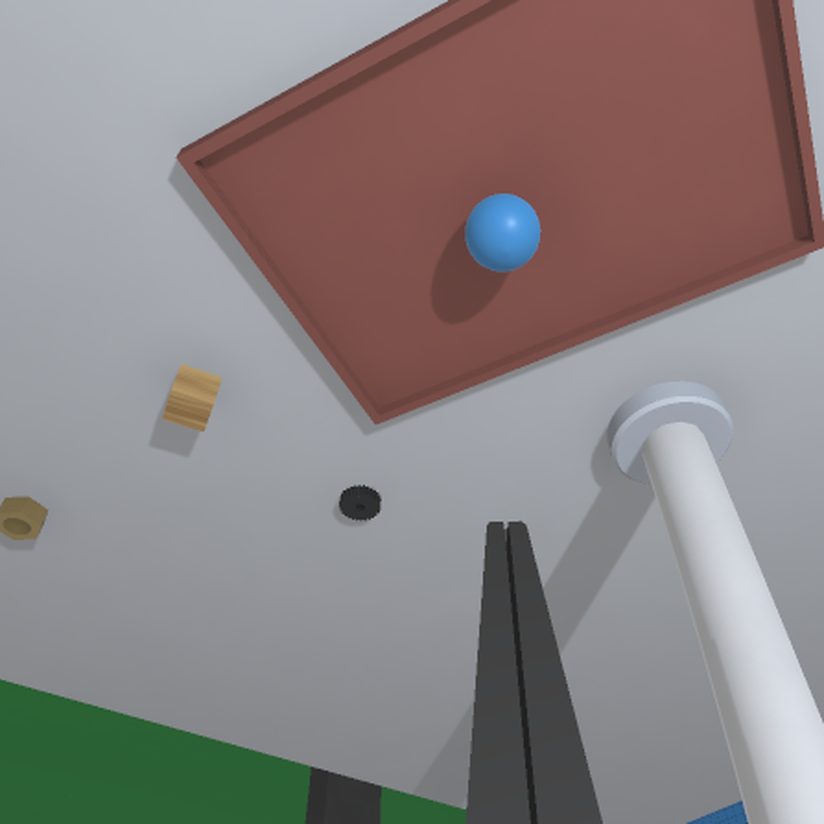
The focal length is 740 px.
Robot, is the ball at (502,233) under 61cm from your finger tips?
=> yes
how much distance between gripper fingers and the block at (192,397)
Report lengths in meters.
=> Something like 0.405m.
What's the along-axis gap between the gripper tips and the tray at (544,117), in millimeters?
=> 328mm.
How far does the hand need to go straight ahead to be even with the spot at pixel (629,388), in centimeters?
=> That'd be 33.1cm.
